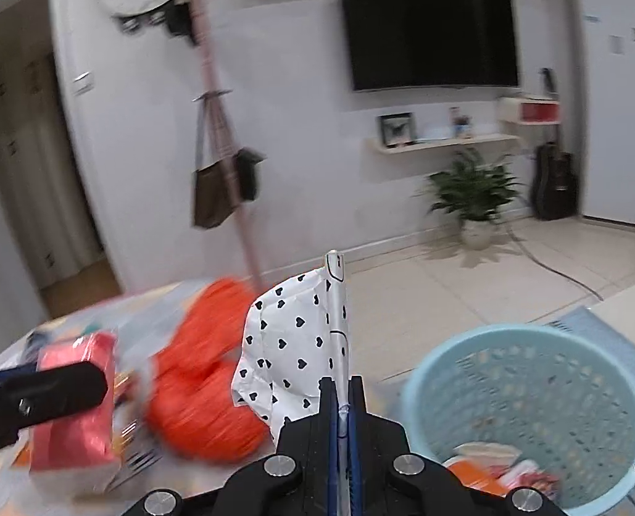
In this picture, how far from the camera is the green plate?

not visible

Give the pixel coordinates of the potted plant.

x=471, y=200

How far away does the wall-mounted television at x=431, y=37 sit from the point where this was shot?

1.66 m

What's the range from the camera to the pink packet?

0.11 m

Work out how far the coat stand is from the camera's viewpoint.

1.48 m

